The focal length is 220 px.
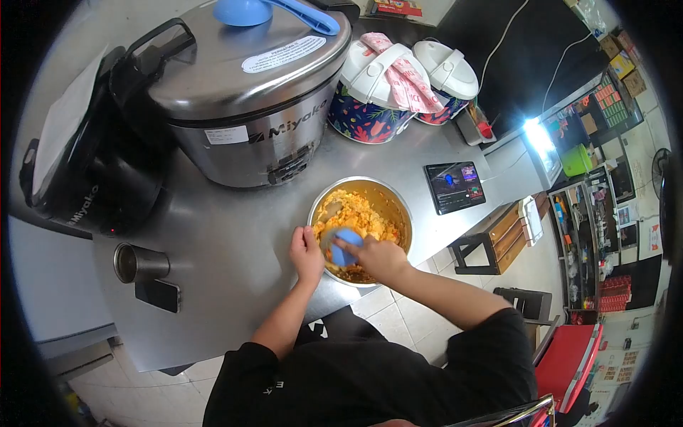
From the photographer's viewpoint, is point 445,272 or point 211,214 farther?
point 445,272

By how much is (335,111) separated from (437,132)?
41.4cm

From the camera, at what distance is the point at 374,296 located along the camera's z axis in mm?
1302

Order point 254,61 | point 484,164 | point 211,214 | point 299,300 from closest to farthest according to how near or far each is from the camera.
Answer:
point 254,61 → point 299,300 → point 211,214 → point 484,164

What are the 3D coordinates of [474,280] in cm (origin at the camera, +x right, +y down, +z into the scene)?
(110.9, 59.7, 156.2)

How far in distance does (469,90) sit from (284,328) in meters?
0.811

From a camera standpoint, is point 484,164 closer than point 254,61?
No

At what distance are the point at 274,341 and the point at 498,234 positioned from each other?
4.450 ft

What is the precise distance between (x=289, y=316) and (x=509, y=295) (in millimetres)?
1955

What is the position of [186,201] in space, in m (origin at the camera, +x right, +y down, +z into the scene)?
(-0.420, -0.024, 0.472)

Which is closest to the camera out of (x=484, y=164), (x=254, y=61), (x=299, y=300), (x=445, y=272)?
(x=254, y=61)

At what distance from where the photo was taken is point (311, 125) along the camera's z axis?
40.3cm

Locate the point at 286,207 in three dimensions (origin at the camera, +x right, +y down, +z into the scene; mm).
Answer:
(-150, -7, 555)

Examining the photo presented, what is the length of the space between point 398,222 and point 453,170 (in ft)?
1.102

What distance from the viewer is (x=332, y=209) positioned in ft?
1.765

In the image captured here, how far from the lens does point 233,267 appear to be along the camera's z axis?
1.527 ft

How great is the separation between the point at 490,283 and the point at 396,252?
73.27 inches

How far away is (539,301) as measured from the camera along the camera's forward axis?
1.097m

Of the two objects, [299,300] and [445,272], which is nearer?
[299,300]

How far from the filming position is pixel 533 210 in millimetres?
1172

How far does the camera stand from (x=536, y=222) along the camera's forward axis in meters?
1.176

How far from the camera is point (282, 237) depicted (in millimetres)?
523

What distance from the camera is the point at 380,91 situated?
0.416 metres
